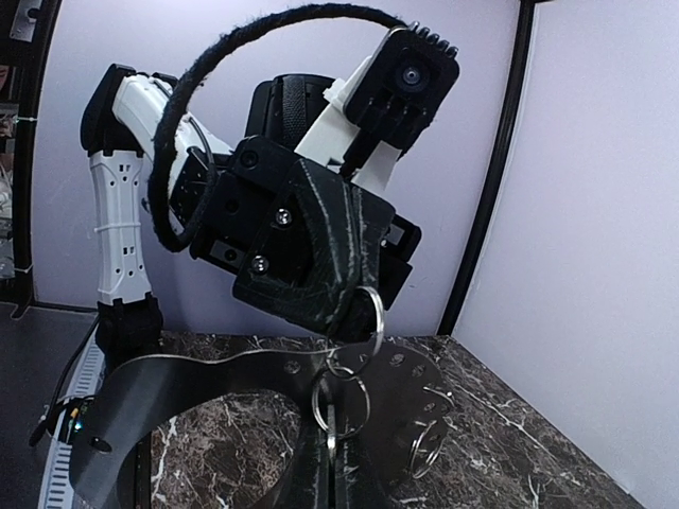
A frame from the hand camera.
Measured from the camera, the surface at (203, 411) is 467 millimetres away.
Measured from the camera, the surface at (510, 19) is 731 millimetres away.
Measured from the camera, the surface at (456, 132) is 786 millimetres away.
Measured from the camera, the surface at (46, 124) is 480 millimetres away.
Measured from the camera, the surface at (204, 163) is 267 millimetres away.
Measured from the camera, the surface at (145, 240) is 611 millimetres away.
The segment joining the surface at (203, 411) and the surface at (204, 163) has a length of 366 millimetres.
In camera coordinates, the surface at (424, 299) has a depth of 913 millimetres.
